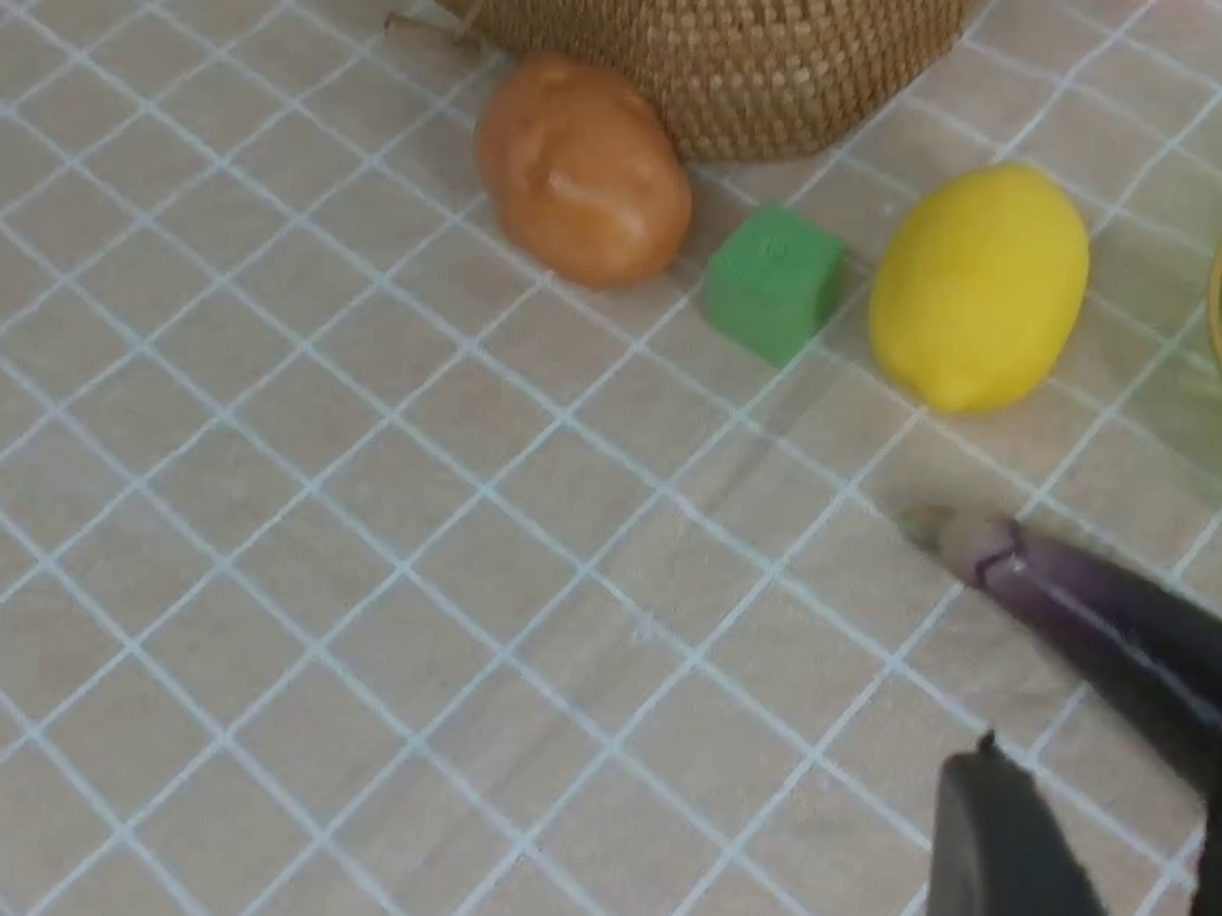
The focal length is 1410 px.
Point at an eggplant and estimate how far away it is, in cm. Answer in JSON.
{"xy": [1194, 683], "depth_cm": 40.0}
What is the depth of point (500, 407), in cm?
50.6
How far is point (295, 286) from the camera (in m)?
0.540
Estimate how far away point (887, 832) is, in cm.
41.7
